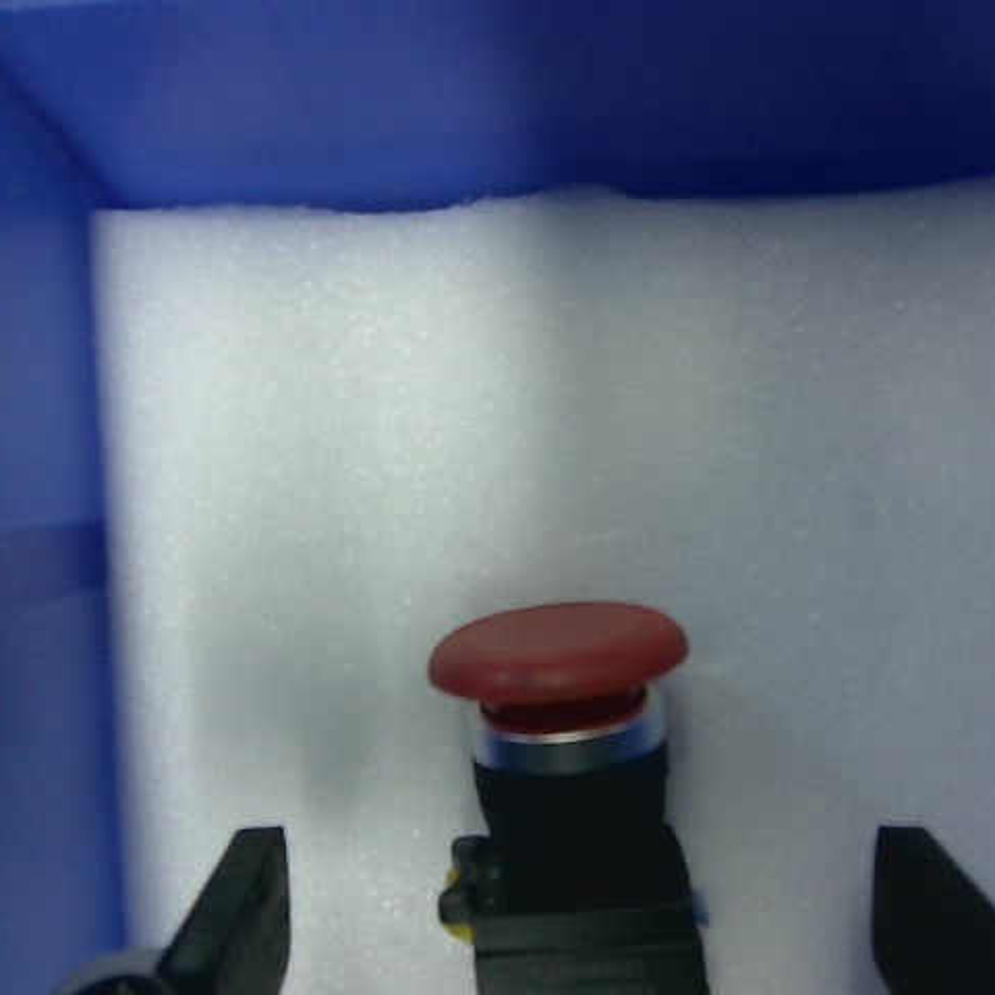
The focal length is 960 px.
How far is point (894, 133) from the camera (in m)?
0.151
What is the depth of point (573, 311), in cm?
16.2
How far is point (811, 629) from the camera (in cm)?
16.2
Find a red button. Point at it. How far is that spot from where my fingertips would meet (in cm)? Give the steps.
Where the fingertips would meet: at (589, 846), depth ≈ 16.0 cm
Red button: at (554, 654), depth ≈ 13.3 cm
Ahead = object depth − fingertip depth = 13.3 − 16.0 = -2.7 cm
Right of the fingertips ≈ -0.7 cm
Down from the fingertips ≈ -3.6 cm
Straight-line distance = √(ahead² + right² + down²) = √((-2.7)² + (-0.7)² + (-3.6)²) = 4.6 cm
